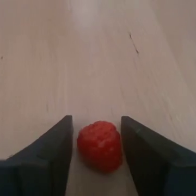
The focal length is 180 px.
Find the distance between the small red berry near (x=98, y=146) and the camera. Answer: 0.090 m.
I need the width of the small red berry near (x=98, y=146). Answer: 0.024 m.
